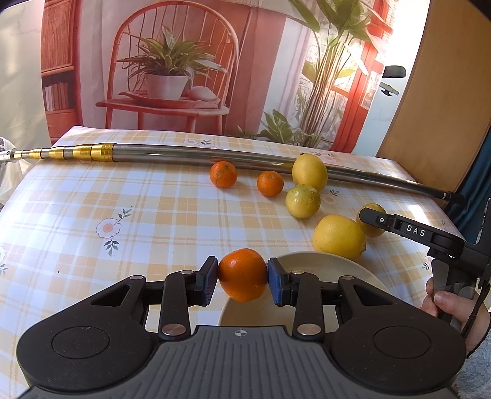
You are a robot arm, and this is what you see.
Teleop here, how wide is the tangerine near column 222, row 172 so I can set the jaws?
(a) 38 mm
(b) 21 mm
a
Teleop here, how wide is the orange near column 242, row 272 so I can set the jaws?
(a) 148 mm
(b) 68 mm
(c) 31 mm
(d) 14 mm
c
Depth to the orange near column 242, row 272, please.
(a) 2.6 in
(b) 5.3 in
b
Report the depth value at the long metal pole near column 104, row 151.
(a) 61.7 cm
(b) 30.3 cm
b
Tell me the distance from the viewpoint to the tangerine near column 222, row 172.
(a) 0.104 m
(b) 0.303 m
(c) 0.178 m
b
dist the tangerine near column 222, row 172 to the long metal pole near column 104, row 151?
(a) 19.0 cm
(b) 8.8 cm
a
